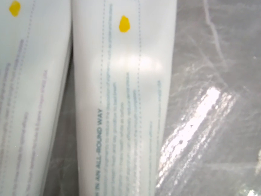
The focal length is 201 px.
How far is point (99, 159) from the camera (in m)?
0.080
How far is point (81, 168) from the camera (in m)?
0.082
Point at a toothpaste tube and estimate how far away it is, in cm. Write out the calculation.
Position in the image: (122, 115)
Opposite edges: (75, 108), (167, 108)
Span in pixels = 167 − 75 = 92 px
Actual span ≈ 4.0 cm
Distance from the camera = focal length × actual span ÷ span in pixels = 201 × 4.0 ÷ 92 = 8.7 cm
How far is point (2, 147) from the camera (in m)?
0.079
